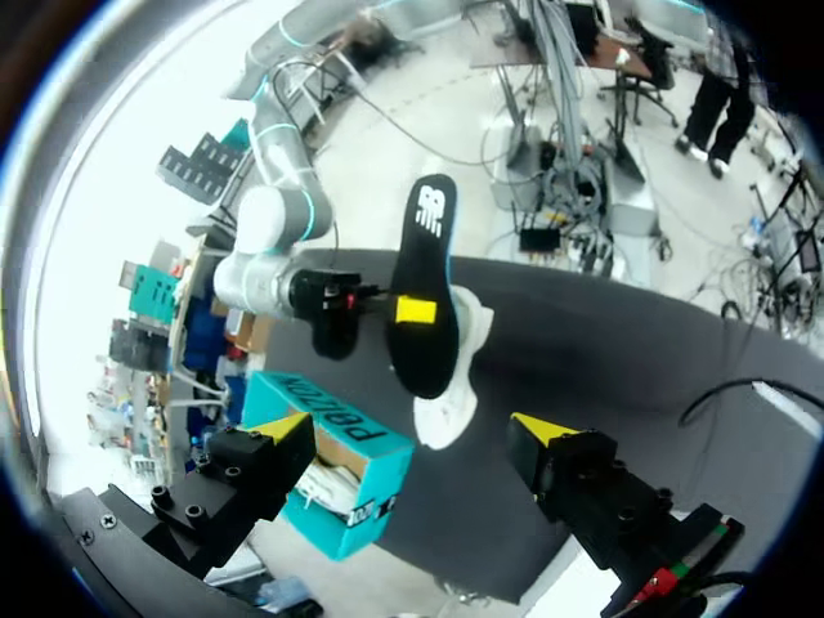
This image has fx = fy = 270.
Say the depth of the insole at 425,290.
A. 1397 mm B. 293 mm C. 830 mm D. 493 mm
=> B
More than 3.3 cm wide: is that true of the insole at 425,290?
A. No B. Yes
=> B
